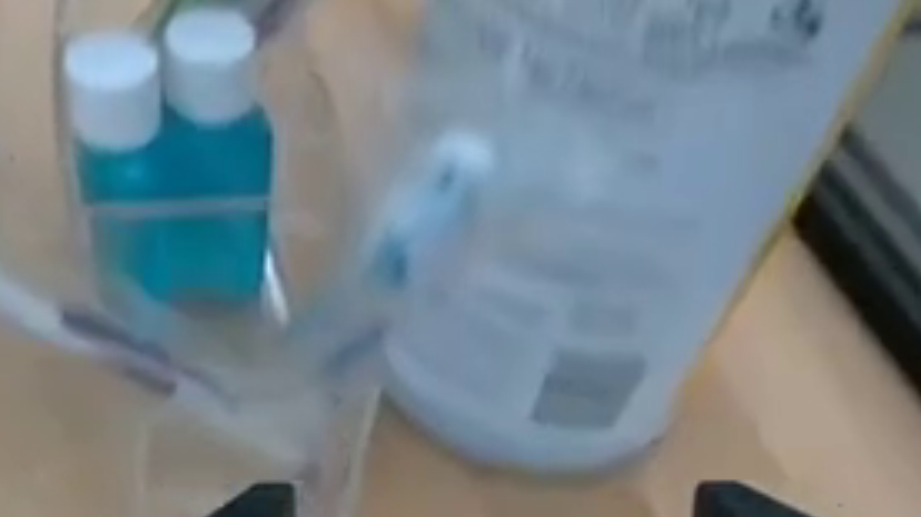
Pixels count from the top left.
**Can I get the width of the white cap located at column 111, row 65 in inches? Tell me briefly.**
Looks like 0.8 inches.

**What's the camera's distance to the white cap located at column 111, row 65 in inches? Answer in a sentence.**
It's roughly 10.0 inches from the lens.

